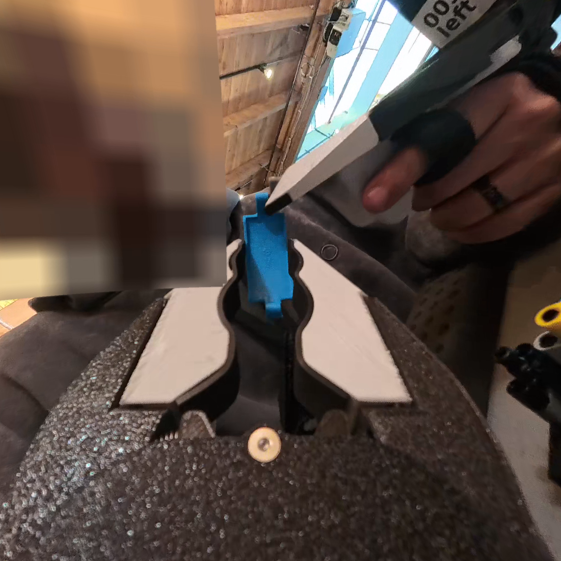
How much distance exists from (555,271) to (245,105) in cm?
498.9

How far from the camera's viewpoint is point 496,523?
0.159 feet

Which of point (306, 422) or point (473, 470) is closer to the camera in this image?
point (473, 470)

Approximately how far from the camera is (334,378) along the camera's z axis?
7.0 centimetres

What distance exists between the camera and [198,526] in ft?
0.14

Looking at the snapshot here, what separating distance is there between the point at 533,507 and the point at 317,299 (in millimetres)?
127

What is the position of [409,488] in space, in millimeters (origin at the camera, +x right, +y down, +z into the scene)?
(21, 35, 48)

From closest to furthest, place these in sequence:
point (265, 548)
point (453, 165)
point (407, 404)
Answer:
point (265, 548)
point (407, 404)
point (453, 165)

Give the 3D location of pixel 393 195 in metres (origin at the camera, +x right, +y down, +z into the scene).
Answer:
(0.057, -0.044, 0.140)

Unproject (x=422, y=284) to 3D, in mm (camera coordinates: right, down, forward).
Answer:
(172, 4, 341)

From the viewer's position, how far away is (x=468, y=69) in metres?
0.12

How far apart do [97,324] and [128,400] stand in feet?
0.86

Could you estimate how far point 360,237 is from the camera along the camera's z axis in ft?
1.20

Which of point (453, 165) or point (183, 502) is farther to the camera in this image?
point (453, 165)

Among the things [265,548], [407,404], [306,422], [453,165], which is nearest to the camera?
[265,548]

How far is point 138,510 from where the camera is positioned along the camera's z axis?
0.144ft

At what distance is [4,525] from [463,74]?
0.641ft

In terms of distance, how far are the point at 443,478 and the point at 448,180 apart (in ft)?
0.49

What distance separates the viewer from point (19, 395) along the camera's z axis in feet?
0.77

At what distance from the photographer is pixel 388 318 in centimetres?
8.8

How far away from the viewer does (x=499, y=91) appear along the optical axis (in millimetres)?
133
